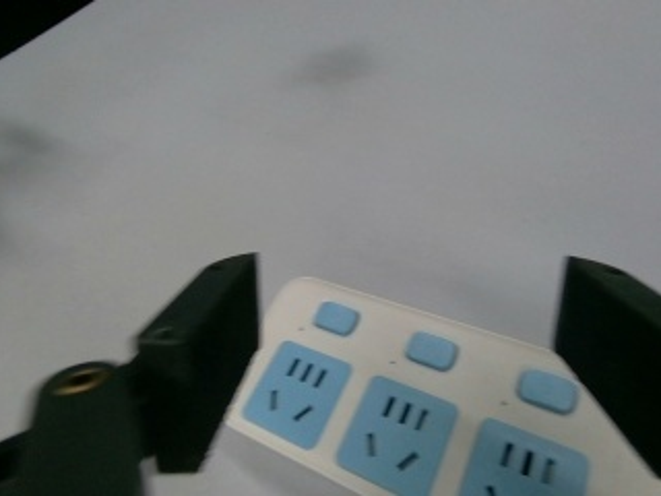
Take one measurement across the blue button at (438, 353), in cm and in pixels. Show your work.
Actual size ≈ 1.8 cm
Edge pixels: (410, 344), (455, 359)
Size in the image = √((455 - 410)² + (359 - 344)²) = 47 px
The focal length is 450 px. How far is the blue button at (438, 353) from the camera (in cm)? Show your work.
Depth = focal length · actual size / size in the image = 450 · 1.8 / 47 = 17.2 cm
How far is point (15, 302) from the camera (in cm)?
27.7
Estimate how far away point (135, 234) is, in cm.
28.9
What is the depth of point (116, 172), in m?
0.334
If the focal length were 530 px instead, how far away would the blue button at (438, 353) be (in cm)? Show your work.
Depth = focal length · actual size / size in the image = 530 · 1.8 / 47 = 20.3 cm
